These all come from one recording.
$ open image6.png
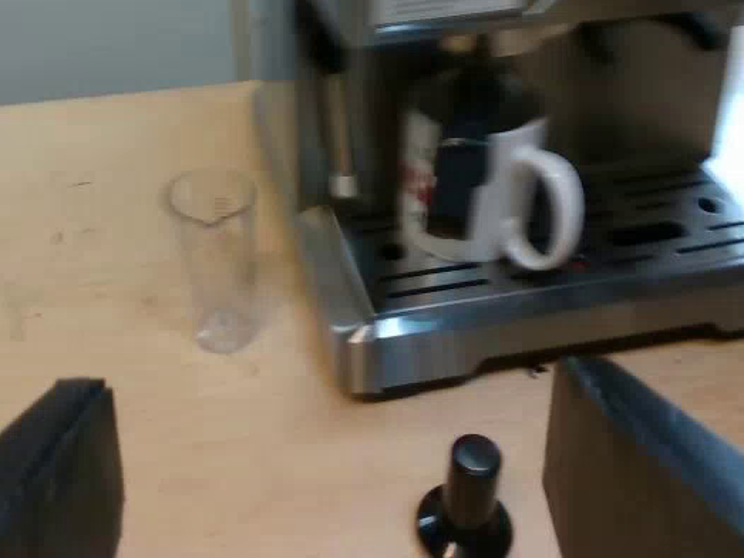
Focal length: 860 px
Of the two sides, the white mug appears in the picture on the right.
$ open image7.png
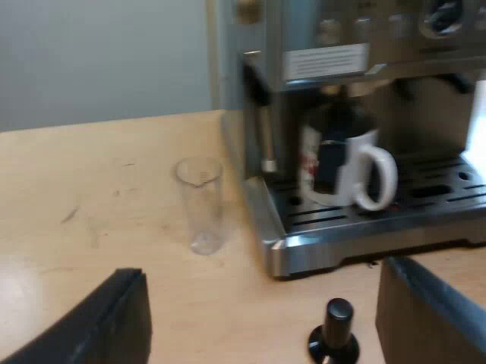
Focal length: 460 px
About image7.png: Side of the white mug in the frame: right.
